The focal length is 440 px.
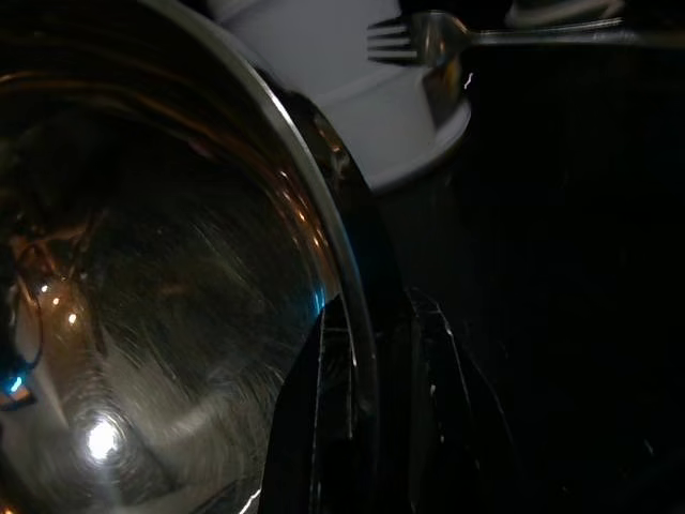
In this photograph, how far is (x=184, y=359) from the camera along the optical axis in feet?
0.442

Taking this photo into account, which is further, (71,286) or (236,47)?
(71,286)

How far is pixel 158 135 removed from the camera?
12.4cm

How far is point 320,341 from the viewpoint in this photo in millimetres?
78

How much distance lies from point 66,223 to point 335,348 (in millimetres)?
115

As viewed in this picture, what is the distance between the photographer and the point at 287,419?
6.8 cm

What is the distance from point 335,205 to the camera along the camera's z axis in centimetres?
7.2

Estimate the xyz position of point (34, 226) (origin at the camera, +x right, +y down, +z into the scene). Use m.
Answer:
(-0.103, -0.009, 0.145)

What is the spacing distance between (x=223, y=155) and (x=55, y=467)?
11.9cm

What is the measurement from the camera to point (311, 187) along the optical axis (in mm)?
73

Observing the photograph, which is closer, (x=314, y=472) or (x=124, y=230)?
(x=314, y=472)

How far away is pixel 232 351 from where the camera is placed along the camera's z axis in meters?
0.128

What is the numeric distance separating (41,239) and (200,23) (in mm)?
110

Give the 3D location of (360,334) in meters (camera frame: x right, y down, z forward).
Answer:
(0.002, 0.014, 0.075)

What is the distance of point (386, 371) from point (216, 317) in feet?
0.235

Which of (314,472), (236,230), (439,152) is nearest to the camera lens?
(314,472)

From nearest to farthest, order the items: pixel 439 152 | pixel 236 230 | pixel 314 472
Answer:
pixel 314 472
pixel 236 230
pixel 439 152

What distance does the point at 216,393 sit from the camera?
131 mm

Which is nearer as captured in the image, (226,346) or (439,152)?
(226,346)

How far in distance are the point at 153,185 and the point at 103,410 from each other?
7.6 cm

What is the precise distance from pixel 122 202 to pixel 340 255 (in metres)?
0.094

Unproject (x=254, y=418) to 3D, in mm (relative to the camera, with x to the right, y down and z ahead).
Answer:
(-26, 47, 125)

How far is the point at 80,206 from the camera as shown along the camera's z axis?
5.53 inches
